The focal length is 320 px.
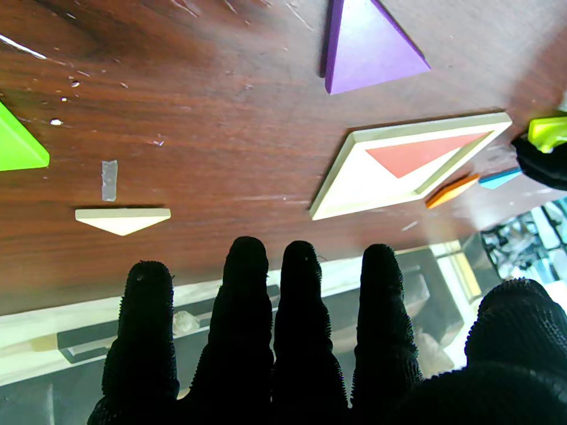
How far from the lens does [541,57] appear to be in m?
0.223

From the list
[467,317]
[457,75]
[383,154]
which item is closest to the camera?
[457,75]

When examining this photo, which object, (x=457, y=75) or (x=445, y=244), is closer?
(x=457, y=75)

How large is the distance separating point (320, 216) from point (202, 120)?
0.225 meters

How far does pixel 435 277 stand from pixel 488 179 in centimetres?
59.3

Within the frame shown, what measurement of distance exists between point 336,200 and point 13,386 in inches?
19.33

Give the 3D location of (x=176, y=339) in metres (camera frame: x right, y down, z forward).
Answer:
(-0.180, 0.217, 0.559)

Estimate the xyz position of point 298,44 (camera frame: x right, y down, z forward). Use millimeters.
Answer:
(8, -85, 164)

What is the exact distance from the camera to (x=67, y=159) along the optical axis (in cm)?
20.2

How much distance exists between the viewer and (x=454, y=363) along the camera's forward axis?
34.20 inches

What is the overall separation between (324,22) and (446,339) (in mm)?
978

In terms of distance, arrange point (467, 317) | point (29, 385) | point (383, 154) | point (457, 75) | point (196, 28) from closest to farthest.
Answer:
point (196, 28) → point (457, 75) → point (383, 154) → point (29, 385) → point (467, 317)

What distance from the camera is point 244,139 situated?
0.228m

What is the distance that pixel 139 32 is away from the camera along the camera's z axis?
13.9cm

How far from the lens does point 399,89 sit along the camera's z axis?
0.219m

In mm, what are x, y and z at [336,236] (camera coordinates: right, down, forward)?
(93, 43, 561)

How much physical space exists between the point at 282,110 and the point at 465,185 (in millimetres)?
352

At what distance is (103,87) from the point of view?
16.0 centimetres

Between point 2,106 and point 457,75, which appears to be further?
point 457,75

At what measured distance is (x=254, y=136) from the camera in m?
0.228

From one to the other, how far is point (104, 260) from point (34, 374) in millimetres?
236

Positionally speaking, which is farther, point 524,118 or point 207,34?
point 524,118

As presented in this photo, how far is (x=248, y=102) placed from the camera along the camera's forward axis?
194 mm
